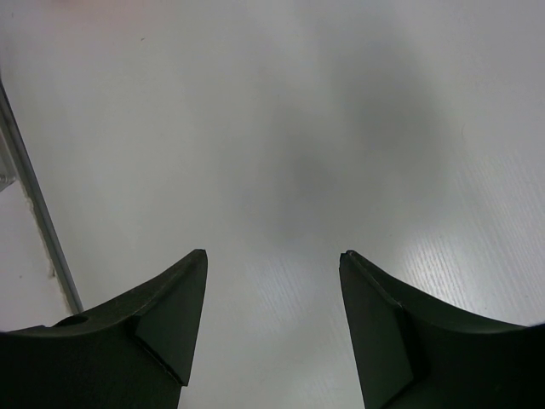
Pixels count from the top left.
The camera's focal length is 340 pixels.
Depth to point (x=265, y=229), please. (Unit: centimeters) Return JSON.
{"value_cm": 31.2}

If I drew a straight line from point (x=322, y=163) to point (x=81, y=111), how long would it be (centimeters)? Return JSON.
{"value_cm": 28.1}

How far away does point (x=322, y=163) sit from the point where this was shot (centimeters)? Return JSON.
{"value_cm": 28.9}

